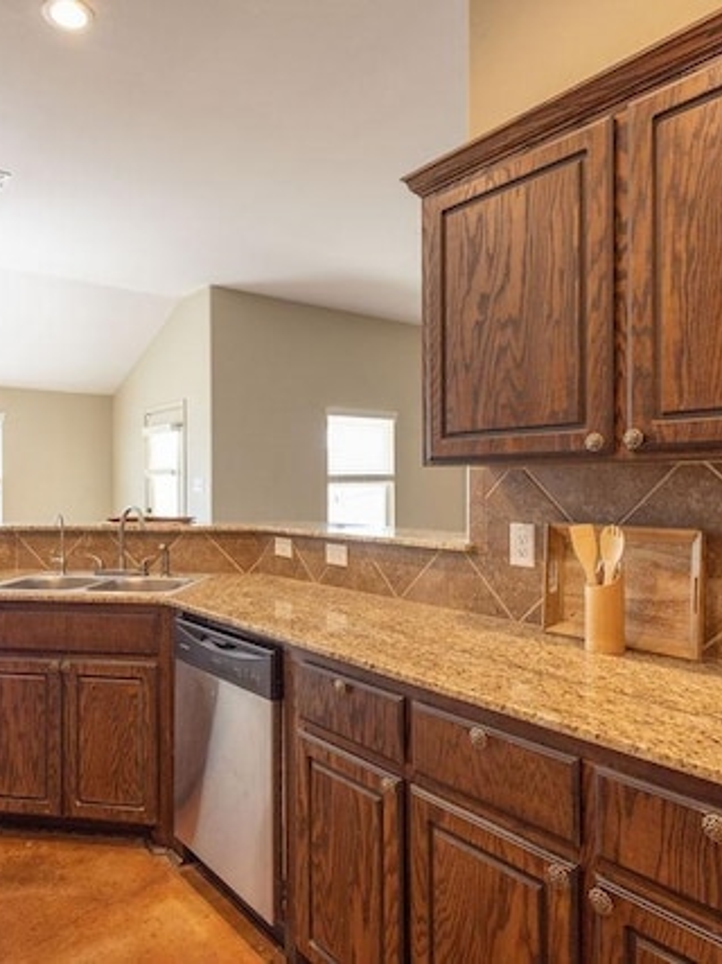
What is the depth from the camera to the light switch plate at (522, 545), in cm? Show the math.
Opposite edges: (521, 522), (521, 568)
Actual size across the view ≈ 13.2 cm
Size in pixels = 568 − 522 = 46 px
Focal length ≈ 650 px
Depth = focal length × actual size / size in pixels = 650 × 13.2 / 46 = 186.5 cm
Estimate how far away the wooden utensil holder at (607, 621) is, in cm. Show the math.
Opposite edges: (604, 582), (605, 654)
Actual size across the view ≈ 17.5 cm
Size in pixels = √((605 − 604)² + (654 − 582)²) = 72 px
Depth = focal length × actual size / size in pixels = 650 × 17.5 / 72 = 158.0 cm
